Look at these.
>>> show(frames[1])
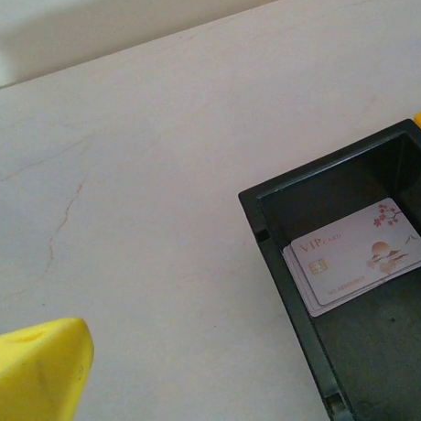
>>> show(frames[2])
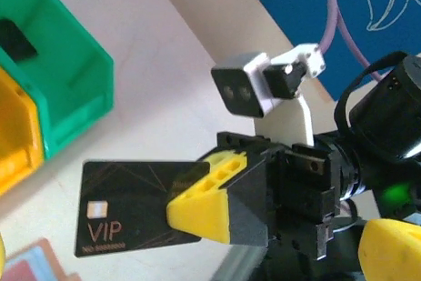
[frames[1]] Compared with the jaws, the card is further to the right in the image.
